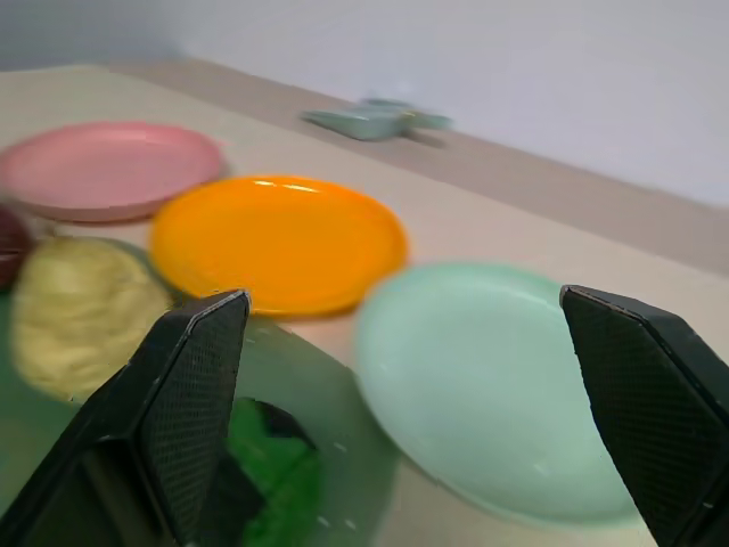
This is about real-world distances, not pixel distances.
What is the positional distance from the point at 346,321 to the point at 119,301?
0.469 ft

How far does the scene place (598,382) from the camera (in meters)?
0.084

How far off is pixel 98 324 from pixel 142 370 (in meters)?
0.158

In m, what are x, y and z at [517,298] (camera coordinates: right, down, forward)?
(0.117, 0.019, 0.334)

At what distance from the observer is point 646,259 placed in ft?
1.389

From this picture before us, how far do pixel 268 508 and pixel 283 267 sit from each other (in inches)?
8.05

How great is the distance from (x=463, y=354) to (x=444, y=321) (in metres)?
0.030

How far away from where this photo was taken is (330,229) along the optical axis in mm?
392

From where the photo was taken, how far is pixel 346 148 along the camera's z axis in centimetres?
56.6

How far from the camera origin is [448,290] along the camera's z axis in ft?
1.092

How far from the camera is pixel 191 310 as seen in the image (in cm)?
7.9

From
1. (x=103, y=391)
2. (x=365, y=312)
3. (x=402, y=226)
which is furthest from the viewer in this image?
(x=402, y=226)

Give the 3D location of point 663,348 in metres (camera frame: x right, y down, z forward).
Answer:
(0.046, 0.011, 0.067)

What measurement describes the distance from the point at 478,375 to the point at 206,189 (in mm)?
280

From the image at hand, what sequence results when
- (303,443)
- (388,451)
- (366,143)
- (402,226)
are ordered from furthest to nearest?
(366,143) → (402,226) → (388,451) → (303,443)

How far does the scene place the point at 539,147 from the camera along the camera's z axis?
63.3cm

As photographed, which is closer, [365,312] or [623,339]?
[623,339]

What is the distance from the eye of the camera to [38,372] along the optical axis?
0.195m

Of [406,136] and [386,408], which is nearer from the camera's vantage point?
[386,408]

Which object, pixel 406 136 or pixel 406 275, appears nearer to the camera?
pixel 406 275

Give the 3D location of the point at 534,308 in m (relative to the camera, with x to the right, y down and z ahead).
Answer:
(0.128, 0.026, 0.328)

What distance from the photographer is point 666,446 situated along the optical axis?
66mm
